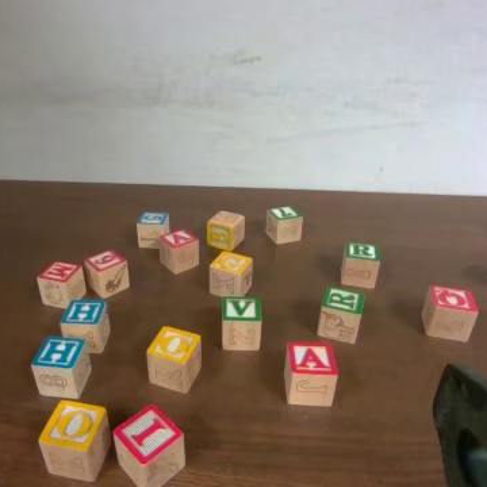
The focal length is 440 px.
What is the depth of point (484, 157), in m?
0.56
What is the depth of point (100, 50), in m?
0.57
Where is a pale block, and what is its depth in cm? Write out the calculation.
Position in the image: (75, 440)
Endpoints: (41, 434), (108, 446)
Apparent size = sqrt((108 - 41)^2 + (446 - 434)^2) = 68 px
True size: about 4.0 cm
Depth = focal length * true size / apparent size = 440 * 4.0 / 68 = 25.9 cm
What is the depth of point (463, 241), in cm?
48.4
